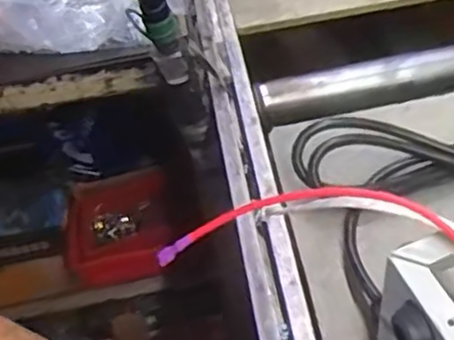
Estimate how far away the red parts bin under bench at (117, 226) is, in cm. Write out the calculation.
Edge pixels: (118, 175), (117, 283)
True size ≈ 15.9 cm
Size in the image = sqrt((118 - 117)^2 + (283 - 175)^2) = 108 px
Focal length ≈ 650 px
Distance = focal length * true size / size in the image = 650 * 15.9 / 108 = 95.7 cm
